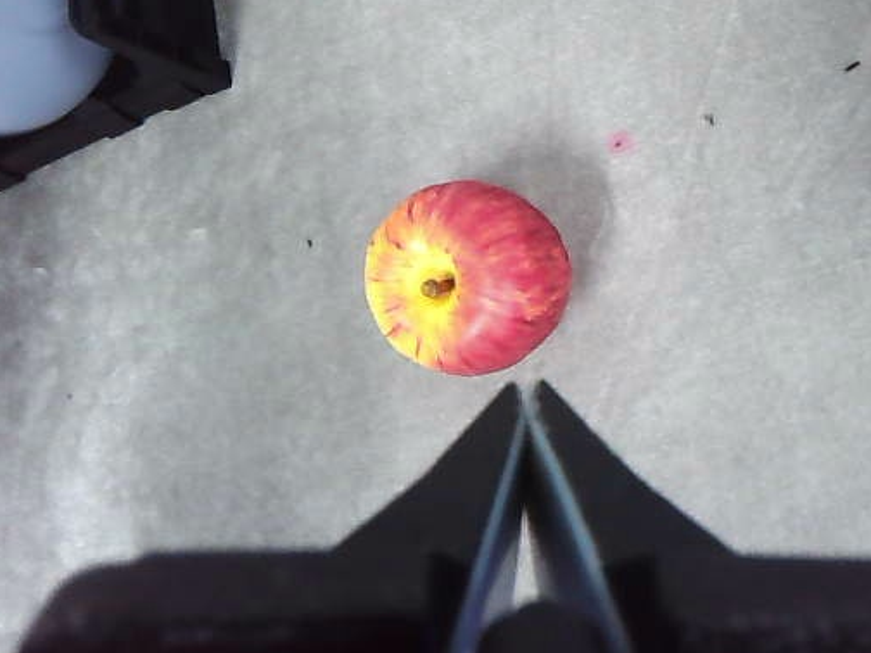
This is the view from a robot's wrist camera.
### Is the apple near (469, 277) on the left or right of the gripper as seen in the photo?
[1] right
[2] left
[2]

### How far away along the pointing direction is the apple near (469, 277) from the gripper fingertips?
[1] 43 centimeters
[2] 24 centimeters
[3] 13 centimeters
[3]

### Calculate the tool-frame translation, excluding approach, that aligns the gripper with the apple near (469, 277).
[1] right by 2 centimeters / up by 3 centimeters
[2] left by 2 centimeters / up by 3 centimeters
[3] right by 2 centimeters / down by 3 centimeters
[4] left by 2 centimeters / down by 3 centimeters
[4]

